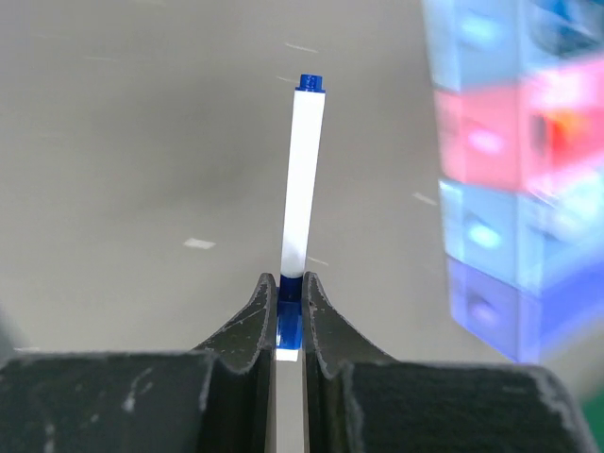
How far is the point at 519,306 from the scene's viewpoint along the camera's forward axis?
28.2cm

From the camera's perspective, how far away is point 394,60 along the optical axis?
26.9cm

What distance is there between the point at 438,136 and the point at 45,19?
0.27 m

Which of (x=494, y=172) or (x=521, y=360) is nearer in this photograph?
(x=494, y=172)

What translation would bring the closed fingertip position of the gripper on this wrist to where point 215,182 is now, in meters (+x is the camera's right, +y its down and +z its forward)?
(-0.052, -0.051, 0.092)

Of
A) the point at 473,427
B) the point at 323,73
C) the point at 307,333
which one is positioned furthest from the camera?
the point at 323,73

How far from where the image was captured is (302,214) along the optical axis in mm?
127

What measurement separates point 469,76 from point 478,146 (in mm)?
50

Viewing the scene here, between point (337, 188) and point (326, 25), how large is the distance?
110 mm

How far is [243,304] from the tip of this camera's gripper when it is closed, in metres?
0.13

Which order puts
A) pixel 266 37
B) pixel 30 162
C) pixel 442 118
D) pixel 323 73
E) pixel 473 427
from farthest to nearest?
1. pixel 442 118
2. pixel 323 73
3. pixel 266 37
4. pixel 30 162
5. pixel 473 427

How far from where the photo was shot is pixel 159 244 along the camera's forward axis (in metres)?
0.24

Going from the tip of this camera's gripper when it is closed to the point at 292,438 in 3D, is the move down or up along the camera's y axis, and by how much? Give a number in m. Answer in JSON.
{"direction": "down", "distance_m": 0.038}

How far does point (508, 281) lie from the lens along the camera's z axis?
0.28m

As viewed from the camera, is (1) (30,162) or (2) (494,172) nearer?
(1) (30,162)

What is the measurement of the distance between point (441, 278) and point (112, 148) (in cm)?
29.2

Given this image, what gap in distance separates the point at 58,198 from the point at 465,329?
375mm

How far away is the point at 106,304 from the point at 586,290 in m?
0.42

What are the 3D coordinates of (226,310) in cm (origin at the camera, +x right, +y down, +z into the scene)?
(-5.4, 5.8, 26.8)

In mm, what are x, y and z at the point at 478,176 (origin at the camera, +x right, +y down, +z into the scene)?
(135, -41, 280)

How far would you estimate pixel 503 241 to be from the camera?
0.28 m

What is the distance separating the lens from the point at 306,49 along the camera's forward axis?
24.2cm

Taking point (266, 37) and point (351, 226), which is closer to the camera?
point (266, 37)

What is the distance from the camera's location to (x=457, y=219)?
1.032 feet

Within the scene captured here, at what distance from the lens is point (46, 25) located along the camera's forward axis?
18.6 cm

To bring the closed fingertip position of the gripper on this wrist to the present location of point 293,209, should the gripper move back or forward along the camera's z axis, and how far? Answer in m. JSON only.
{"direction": "back", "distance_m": 0.023}

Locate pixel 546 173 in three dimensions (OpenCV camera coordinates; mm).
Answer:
(200, -46, 299)
